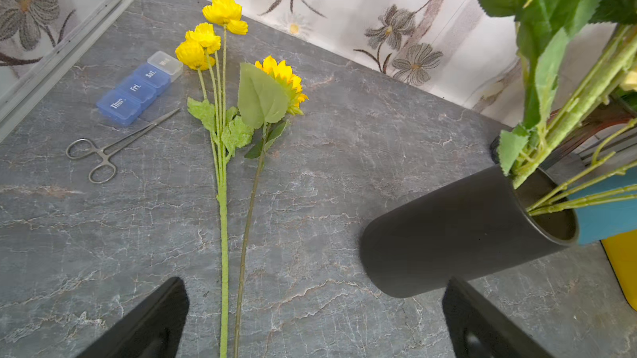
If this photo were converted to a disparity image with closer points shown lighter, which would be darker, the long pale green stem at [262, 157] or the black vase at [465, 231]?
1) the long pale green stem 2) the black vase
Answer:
1
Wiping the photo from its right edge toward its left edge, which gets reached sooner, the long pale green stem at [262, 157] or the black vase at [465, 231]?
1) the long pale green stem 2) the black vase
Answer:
2
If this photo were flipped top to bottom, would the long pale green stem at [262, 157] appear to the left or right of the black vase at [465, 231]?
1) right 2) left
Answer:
2
